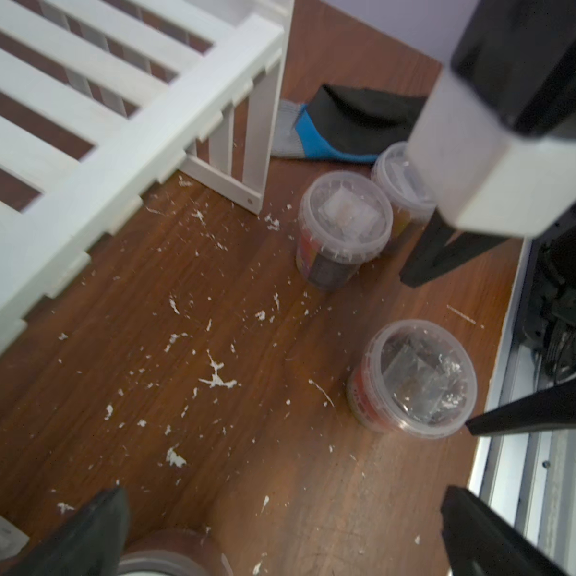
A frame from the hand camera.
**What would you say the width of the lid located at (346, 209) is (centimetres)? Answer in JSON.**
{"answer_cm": 7.0}

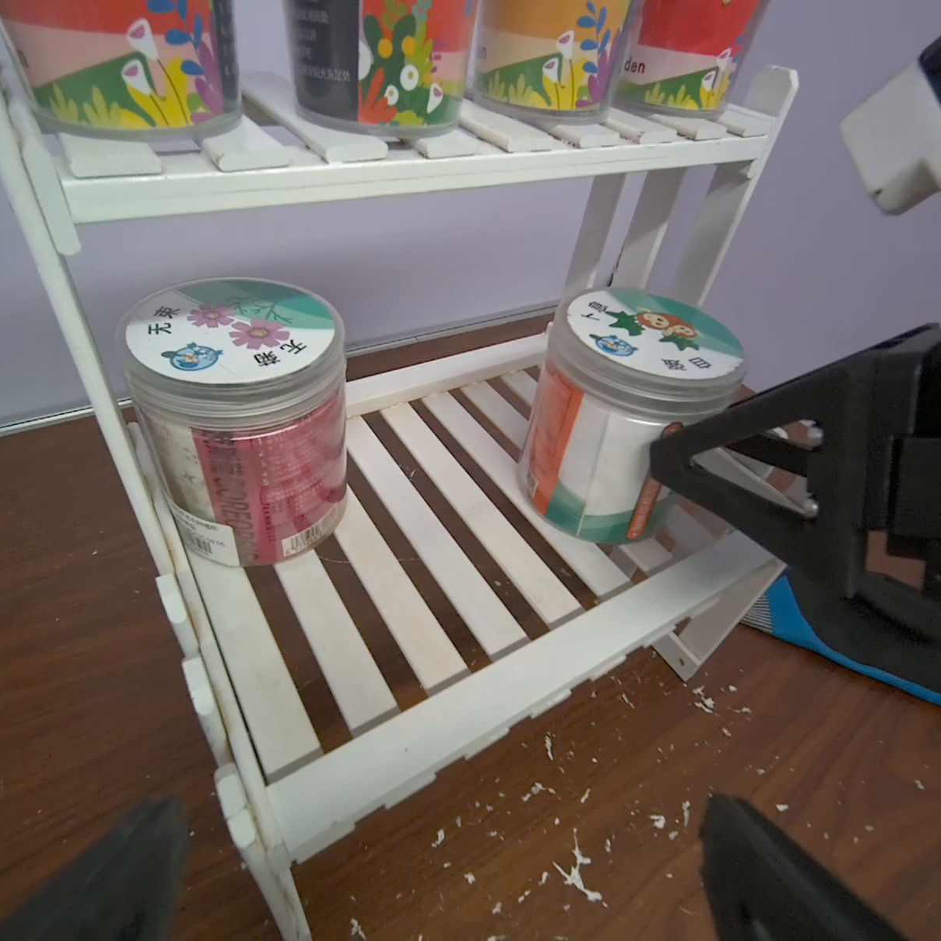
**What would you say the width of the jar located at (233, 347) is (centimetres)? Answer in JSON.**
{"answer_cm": 7.4}

